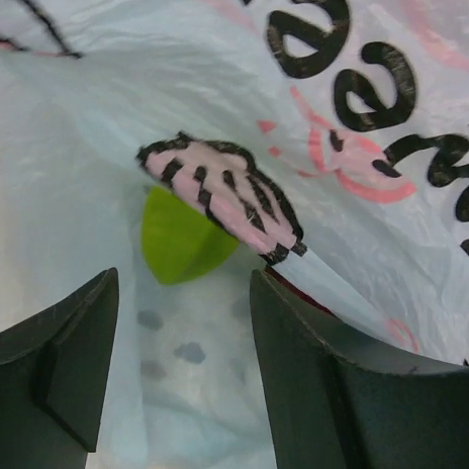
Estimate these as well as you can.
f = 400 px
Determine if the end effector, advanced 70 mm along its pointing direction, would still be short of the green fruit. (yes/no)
No.
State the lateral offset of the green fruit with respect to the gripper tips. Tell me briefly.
4 mm to the left to line up with the green fruit.
